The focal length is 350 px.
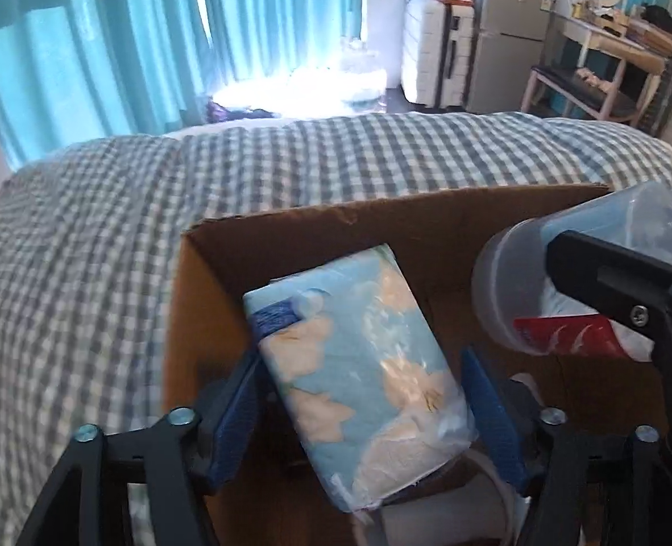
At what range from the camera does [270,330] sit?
10.2 centimetres

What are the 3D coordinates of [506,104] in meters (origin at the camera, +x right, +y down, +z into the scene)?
(0.879, -0.876, 1.511)

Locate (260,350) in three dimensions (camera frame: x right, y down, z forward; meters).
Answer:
(-0.023, 0.024, 0.104)

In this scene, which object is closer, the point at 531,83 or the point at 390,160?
the point at 390,160

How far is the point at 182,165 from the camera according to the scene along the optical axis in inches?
13.38

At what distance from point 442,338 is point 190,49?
160.6 cm

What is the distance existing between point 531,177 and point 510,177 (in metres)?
0.020

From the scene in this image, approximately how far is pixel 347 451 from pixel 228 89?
6.461 feet

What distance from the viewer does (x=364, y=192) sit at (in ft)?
0.920

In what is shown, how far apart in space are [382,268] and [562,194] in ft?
0.344

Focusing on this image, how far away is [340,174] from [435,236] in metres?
0.164

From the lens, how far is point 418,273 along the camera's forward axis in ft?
0.618

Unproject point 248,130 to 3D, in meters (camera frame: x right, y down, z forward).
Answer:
(-0.102, -0.159, 0.364)

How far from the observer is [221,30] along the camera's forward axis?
1.435 m

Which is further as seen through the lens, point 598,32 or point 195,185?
point 598,32

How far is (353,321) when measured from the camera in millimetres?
102

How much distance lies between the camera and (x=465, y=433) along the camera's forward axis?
0.297ft

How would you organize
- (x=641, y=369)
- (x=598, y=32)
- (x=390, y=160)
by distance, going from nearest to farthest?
(x=641, y=369) → (x=390, y=160) → (x=598, y=32)

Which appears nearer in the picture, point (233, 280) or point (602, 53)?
point (233, 280)

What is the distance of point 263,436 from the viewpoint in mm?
166

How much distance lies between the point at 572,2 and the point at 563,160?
6.095 feet

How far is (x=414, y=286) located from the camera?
0.203m

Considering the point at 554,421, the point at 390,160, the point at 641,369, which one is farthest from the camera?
the point at 390,160
